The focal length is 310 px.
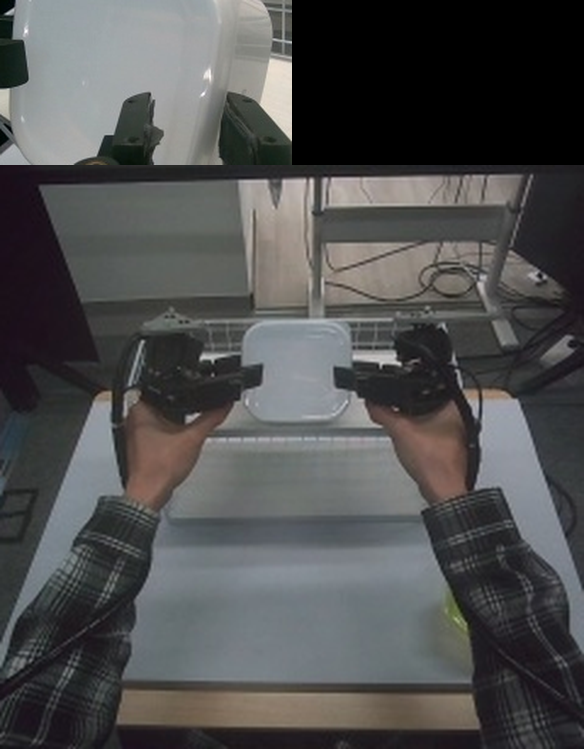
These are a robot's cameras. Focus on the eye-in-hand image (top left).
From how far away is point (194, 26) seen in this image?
0.102m

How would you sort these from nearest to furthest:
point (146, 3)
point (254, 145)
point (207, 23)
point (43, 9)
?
point (254, 145), point (207, 23), point (146, 3), point (43, 9)

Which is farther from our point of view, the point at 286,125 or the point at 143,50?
the point at 286,125

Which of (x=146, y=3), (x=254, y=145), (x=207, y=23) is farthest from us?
(x=146, y=3)

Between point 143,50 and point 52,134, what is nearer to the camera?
point 143,50

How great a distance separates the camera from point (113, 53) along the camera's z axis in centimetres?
14.5

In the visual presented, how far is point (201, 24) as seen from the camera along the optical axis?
0.326 ft

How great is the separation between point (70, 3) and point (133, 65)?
0.052 meters

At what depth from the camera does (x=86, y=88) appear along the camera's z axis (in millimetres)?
163

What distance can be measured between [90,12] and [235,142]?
0.326 ft

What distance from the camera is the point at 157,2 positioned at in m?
0.118

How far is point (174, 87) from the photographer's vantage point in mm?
111

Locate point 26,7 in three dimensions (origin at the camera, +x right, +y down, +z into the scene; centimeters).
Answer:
(-6.5, -4.1, 17.4)

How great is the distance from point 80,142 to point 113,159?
0.100 meters

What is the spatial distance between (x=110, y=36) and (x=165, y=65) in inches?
1.60

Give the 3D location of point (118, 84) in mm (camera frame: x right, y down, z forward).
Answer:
(-12, 1, 145)

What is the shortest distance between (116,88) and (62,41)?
44 millimetres

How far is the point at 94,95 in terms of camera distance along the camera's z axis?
0.160m

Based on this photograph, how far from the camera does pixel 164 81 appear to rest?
117 millimetres

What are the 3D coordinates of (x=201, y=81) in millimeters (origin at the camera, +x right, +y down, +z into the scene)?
(18, 0, 99)

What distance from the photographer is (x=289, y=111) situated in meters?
0.187

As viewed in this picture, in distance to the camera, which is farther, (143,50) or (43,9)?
(43,9)

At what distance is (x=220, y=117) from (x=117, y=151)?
0.042 m
